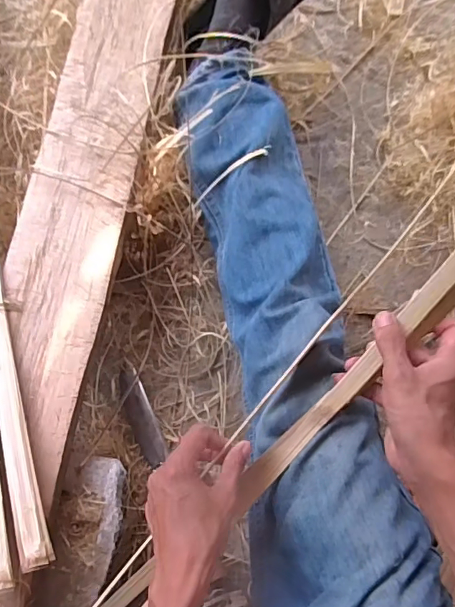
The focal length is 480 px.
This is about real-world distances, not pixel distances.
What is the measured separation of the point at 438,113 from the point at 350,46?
7.66 inches

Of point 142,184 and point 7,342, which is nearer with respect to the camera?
point 7,342

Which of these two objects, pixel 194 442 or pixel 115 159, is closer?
pixel 194 442

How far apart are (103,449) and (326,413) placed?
313 millimetres

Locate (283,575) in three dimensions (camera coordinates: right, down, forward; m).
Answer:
(0.055, 0.265, 0.422)

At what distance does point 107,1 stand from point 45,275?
375 mm

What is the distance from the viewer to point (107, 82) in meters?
0.696

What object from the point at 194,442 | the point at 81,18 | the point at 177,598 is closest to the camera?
the point at 177,598

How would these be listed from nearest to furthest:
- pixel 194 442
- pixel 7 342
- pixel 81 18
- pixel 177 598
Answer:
pixel 177 598 < pixel 194 442 < pixel 7 342 < pixel 81 18

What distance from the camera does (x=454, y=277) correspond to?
453mm

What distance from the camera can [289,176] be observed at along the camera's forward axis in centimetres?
67.9

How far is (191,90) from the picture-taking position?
714mm

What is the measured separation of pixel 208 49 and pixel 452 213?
0.373 metres

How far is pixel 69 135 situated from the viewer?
66.5 centimetres

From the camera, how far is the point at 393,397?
0.396 metres

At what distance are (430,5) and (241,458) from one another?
2.354ft

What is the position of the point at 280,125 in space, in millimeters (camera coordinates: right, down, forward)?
(60, -198, 693)

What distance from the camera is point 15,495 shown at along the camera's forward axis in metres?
0.435

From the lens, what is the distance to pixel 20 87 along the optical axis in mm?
736

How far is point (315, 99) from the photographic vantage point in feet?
2.700

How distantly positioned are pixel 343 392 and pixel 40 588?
0.388m

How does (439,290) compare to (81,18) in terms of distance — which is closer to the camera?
(439,290)

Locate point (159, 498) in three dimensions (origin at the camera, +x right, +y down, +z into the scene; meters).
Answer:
(-0.058, 0.166, 0.376)
